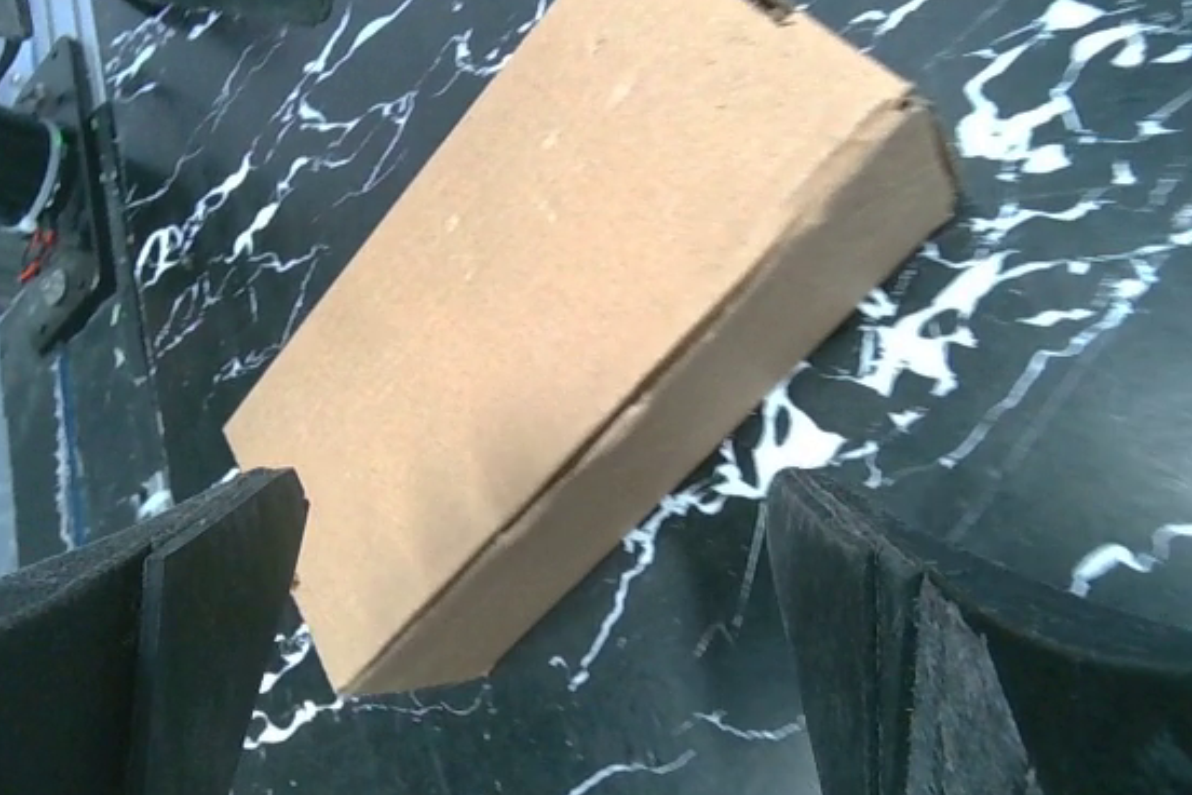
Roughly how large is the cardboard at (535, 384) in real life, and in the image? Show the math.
True span ≈ 17.8 cm
Edges: (323, 661), (813, 24)
Apparent span = sqrt((813 - 323)^2 + (661 - 24)^2) = 804 px
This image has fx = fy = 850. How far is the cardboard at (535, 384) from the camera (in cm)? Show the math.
Depth = focal length * true span / apparent span = 850 * 17.8 / 804 = 18.8 cm
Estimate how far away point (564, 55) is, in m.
0.198
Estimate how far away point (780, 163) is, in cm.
16.2
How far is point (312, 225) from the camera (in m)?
0.331
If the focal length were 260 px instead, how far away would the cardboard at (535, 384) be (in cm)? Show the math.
Depth = focal length * true span / apparent span = 260 * 17.8 / 804 = 5.8 cm
